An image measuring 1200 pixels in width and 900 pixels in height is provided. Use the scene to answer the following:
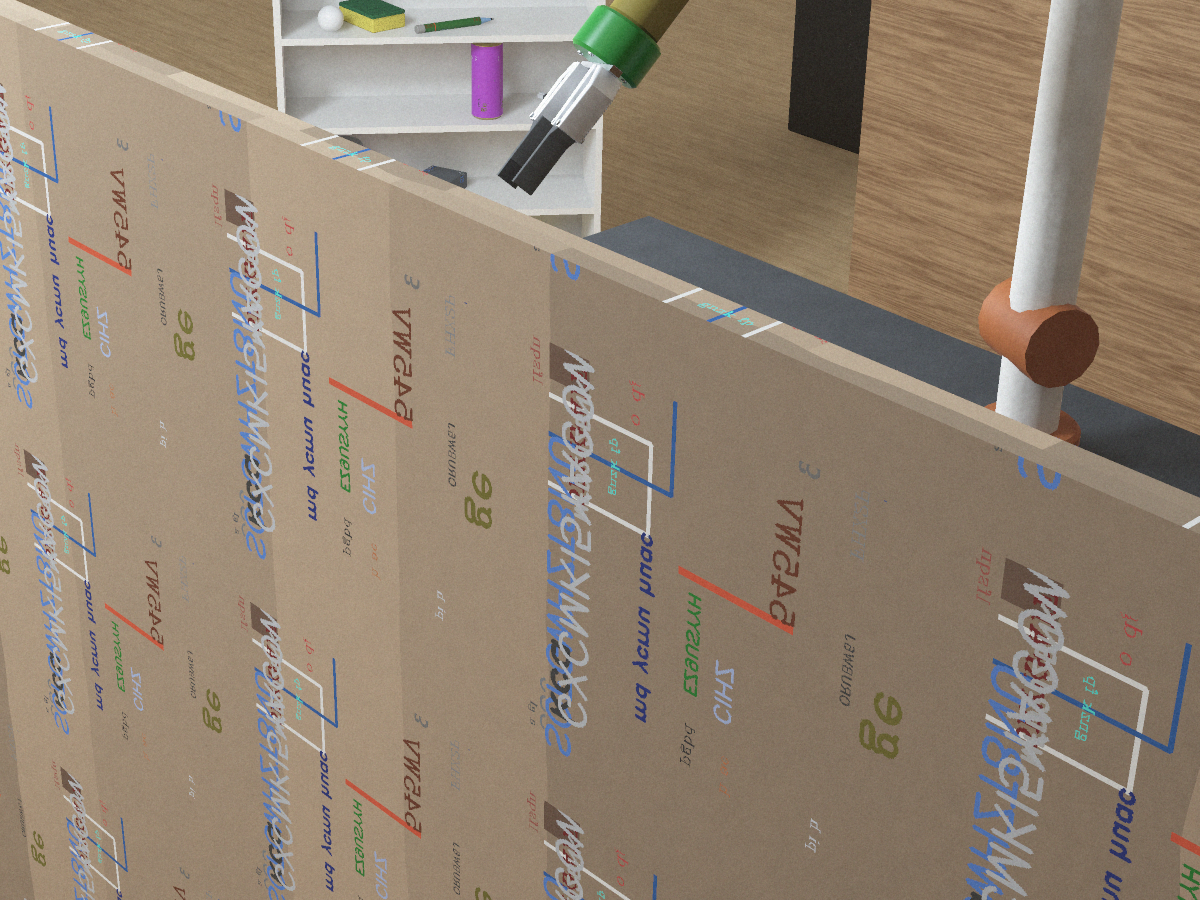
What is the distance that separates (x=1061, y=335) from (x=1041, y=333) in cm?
2.1

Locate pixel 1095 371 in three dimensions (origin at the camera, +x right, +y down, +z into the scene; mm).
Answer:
(819, -130, 3558)

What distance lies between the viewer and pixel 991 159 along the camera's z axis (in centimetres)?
358.1

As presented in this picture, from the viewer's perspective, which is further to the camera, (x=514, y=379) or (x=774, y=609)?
(x=514, y=379)

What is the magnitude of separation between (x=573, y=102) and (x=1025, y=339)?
1.574ft

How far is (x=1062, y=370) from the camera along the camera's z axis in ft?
6.117

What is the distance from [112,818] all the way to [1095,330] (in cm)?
96.3

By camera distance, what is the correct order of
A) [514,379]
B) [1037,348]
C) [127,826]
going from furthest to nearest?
[1037,348] > [127,826] > [514,379]

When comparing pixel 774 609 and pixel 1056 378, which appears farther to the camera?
pixel 1056 378

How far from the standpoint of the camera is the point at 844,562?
30.39 inches

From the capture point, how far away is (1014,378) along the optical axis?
1886 mm

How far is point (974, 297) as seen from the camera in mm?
3699

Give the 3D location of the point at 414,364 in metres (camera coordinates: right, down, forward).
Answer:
(-0.080, -0.037, 0.931)

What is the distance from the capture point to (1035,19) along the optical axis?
343.1 cm

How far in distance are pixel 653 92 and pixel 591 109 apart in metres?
3.770

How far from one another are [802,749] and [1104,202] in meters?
2.768

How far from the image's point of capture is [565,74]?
66.02 inches

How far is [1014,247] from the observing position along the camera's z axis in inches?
141.83

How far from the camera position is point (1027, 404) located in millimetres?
1890

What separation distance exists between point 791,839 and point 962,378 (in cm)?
129.5

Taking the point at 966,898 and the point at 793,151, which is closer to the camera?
the point at 966,898

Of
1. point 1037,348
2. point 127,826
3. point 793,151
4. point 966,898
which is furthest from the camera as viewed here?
point 793,151

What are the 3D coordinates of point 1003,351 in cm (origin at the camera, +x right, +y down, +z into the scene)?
(35.3, -8.6, 188.1)
